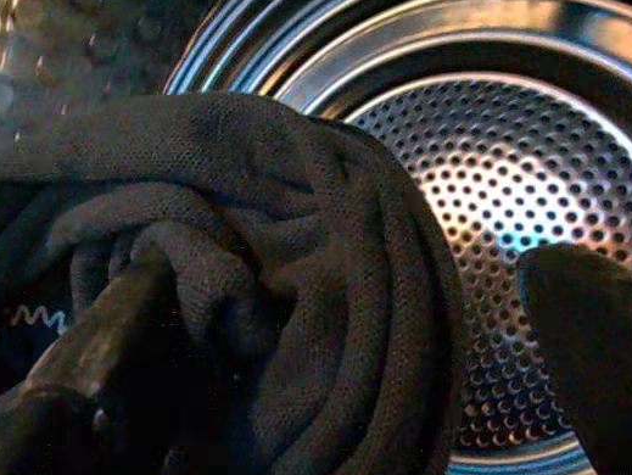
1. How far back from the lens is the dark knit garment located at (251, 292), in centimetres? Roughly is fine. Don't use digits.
eight centimetres
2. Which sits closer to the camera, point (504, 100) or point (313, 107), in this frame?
point (504, 100)
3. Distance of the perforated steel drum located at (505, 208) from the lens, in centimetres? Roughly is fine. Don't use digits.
forty-one centimetres
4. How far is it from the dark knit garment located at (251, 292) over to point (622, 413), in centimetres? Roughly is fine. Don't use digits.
six centimetres
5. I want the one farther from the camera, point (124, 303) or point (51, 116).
point (51, 116)
